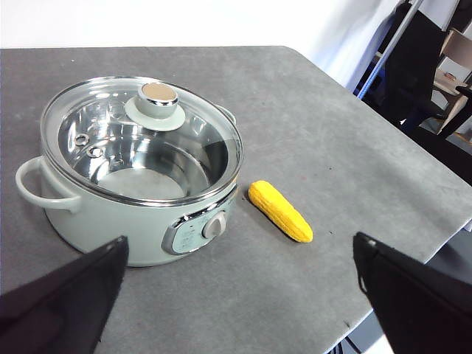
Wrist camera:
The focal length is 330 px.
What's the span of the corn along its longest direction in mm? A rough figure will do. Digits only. 133
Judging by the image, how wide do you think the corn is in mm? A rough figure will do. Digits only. 41
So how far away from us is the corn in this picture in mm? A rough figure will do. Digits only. 560
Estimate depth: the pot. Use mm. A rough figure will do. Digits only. 529
